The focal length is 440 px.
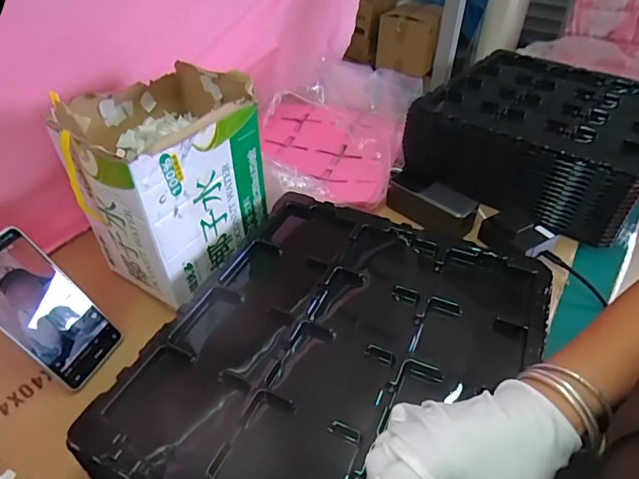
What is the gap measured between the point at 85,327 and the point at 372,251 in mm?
329

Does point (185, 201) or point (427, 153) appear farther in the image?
point (427, 153)

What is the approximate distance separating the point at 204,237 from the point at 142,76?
51.8cm

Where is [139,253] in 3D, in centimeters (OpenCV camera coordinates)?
(-19.7, 1.5, 48.2)

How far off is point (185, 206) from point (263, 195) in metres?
0.140

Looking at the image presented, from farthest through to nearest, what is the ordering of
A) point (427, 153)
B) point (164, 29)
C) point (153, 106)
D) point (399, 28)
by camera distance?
point (399, 28) > point (164, 29) > point (427, 153) > point (153, 106)

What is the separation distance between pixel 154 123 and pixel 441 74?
65.7 cm

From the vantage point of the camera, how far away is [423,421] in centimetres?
30.2

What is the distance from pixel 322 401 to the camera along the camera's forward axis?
0.460 metres

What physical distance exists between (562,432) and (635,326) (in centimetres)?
12.3

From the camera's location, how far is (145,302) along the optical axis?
1.789 ft

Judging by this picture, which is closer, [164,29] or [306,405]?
[306,405]

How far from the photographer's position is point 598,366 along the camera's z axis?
328 mm

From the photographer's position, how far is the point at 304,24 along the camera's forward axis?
87.2cm

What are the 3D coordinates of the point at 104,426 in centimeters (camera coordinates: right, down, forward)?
(-17.6, 15.3, 36.0)

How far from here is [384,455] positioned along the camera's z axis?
0.996 ft

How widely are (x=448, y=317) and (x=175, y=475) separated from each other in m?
0.292

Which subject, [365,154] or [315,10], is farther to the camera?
[315,10]

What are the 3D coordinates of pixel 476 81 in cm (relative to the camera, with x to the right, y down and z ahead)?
(28.2, -28.5, 79.1)

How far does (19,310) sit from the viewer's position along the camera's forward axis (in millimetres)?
420

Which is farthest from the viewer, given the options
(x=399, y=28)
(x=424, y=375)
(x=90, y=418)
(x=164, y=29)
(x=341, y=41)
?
(x=399, y=28)

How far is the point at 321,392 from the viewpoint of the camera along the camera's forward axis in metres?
0.463

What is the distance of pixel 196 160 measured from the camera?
18.17 inches
